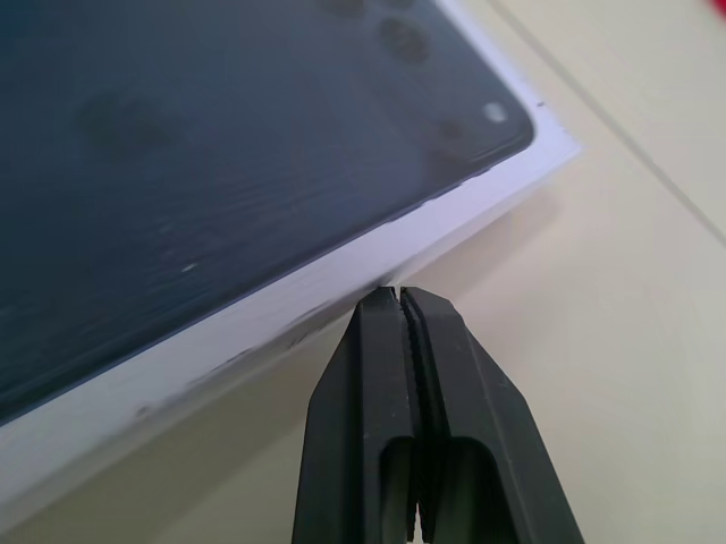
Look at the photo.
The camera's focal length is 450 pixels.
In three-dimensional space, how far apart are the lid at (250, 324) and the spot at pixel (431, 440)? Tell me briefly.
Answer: Around 36 millimeters, point to point.
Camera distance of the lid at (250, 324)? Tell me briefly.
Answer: Approximately 78 millimeters.
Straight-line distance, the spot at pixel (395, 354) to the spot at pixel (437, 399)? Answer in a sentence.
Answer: My estimate is 10 millimeters.
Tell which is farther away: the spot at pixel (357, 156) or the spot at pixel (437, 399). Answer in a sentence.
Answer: The farther one is the spot at pixel (357, 156).
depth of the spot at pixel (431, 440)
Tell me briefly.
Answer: Maybe 61 millimeters.
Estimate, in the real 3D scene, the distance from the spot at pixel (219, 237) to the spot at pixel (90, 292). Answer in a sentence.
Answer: My estimate is 23 millimeters.
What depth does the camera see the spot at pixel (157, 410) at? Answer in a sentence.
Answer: The depth is 69 millimeters.
